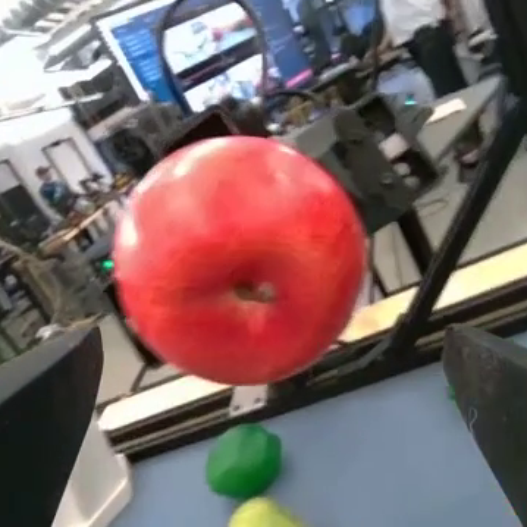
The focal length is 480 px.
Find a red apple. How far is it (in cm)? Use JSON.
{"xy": [242, 263], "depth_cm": 13.0}
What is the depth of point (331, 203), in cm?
13.5
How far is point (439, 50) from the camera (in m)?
3.359
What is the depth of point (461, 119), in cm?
127.0
